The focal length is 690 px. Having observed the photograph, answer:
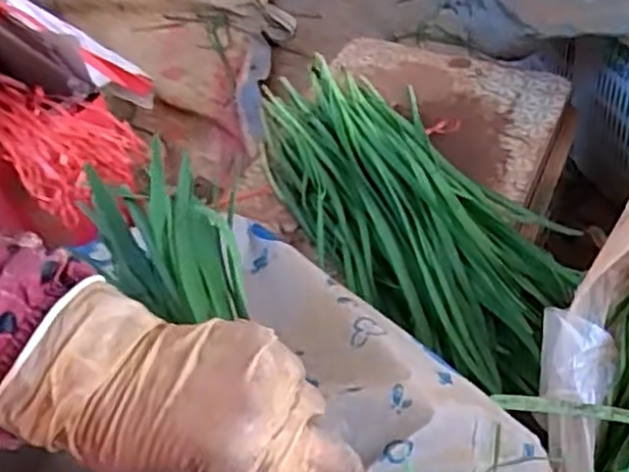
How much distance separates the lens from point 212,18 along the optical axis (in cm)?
153.6

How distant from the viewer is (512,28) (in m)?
0.84

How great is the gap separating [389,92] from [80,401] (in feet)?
2.29

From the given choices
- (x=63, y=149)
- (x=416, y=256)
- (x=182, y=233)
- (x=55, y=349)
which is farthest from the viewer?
(x=63, y=149)

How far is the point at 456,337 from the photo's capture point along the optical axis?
1.923ft

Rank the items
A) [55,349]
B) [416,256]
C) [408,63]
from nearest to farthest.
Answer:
[55,349] < [416,256] < [408,63]

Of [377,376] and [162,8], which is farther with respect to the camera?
[162,8]

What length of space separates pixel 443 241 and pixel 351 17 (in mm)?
975

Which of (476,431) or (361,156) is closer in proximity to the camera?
(476,431)

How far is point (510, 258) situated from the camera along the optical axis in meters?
0.62

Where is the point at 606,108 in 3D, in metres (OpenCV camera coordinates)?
(0.401, -0.176, 0.904)

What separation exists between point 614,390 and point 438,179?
0.850ft

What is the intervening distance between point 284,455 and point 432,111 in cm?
63.5

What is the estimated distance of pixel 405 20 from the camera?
1438 millimetres

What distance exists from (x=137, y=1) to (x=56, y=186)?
1.07 metres

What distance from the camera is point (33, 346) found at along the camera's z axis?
0.29 meters

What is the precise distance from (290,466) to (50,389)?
0.10 meters

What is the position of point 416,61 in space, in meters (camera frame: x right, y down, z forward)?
(0.136, -0.230, 0.903)

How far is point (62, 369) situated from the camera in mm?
292

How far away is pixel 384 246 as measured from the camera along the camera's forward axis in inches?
24.83

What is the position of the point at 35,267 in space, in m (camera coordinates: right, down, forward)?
(-0.111, 0.013, 0.306)

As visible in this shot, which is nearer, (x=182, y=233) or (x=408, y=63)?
(x=182, y=233)

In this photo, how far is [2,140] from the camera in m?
0.69
